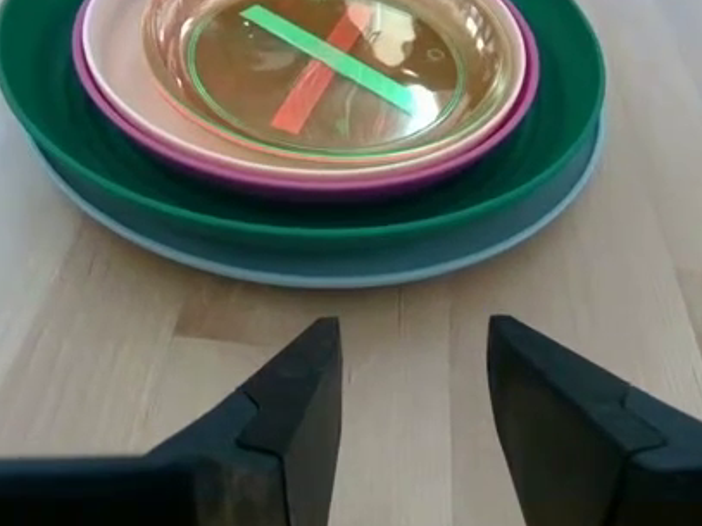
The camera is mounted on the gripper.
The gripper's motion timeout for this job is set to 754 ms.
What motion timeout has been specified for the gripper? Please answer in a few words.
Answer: 754 ms
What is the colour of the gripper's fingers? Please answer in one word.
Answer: Black
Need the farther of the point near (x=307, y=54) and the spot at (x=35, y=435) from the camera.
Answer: The point near (x=307, y=54).
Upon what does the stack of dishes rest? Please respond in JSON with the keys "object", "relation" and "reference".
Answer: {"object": "stack of dishes", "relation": "on", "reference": "wooden surface"}
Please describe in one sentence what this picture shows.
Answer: A stack of colourful round dishes, with a transparent one bearing two crossed strips of tape on top, rests on a wooden surface in front of the two dark fingers of a gripper.
